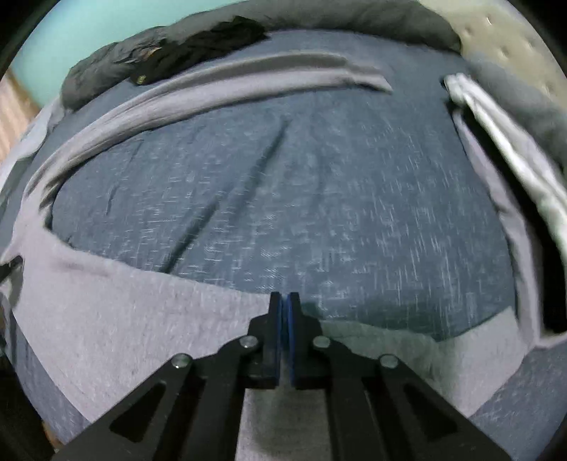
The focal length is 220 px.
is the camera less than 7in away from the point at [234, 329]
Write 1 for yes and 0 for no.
1
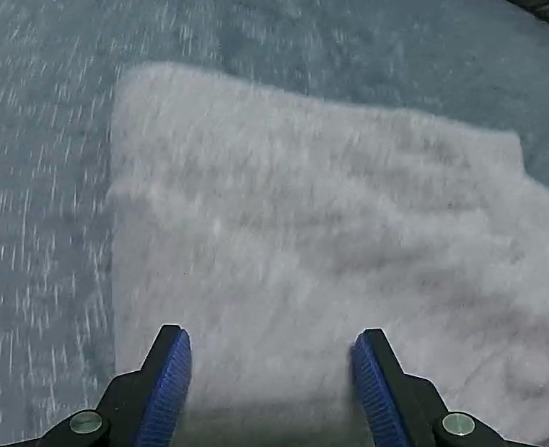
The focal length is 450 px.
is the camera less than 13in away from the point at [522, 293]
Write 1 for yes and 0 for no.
1
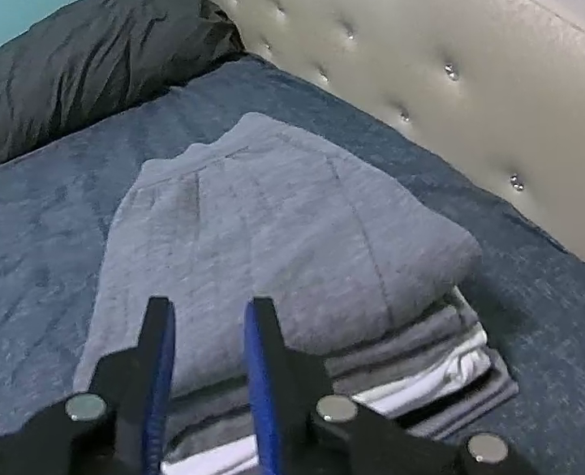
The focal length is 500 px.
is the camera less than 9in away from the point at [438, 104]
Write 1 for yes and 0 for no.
0
